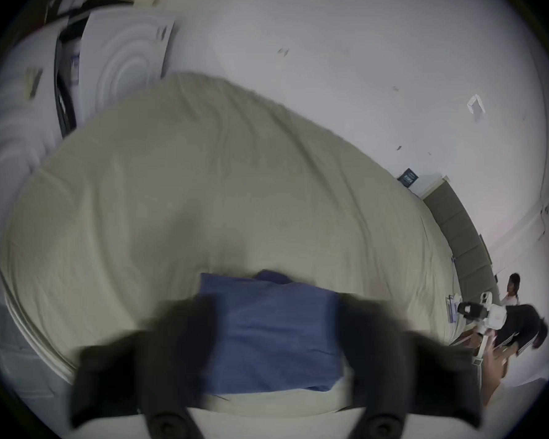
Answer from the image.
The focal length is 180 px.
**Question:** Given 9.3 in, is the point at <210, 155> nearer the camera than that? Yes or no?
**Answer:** No

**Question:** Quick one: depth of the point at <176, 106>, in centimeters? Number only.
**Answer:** 41.7

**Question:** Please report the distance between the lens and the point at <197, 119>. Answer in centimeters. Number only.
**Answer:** 42.1

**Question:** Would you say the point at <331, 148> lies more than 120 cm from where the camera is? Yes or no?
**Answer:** No

